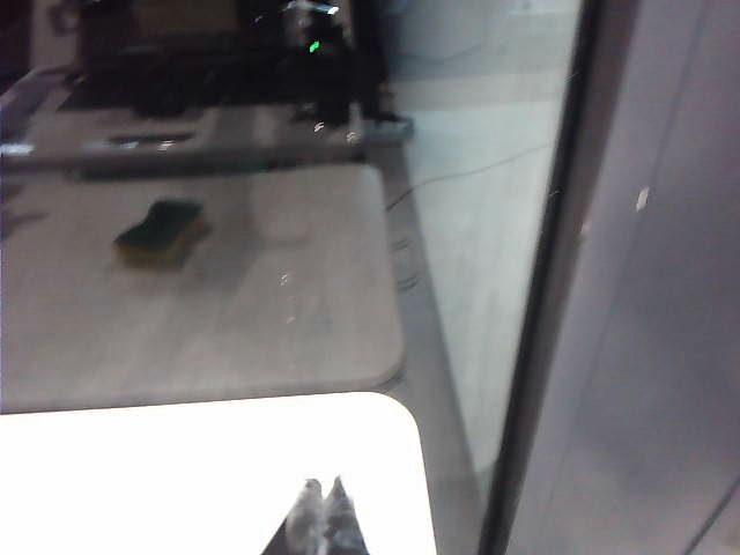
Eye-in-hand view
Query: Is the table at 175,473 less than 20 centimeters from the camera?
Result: no
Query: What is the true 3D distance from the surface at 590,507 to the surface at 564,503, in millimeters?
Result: 30 millimeters
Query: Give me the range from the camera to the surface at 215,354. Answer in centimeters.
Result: 53.1 centimeters
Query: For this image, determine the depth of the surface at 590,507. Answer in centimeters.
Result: 54.7 centimeters
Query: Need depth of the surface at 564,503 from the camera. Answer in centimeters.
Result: 54.1 centimeters
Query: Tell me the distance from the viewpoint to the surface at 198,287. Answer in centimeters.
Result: 61.4 centimeters
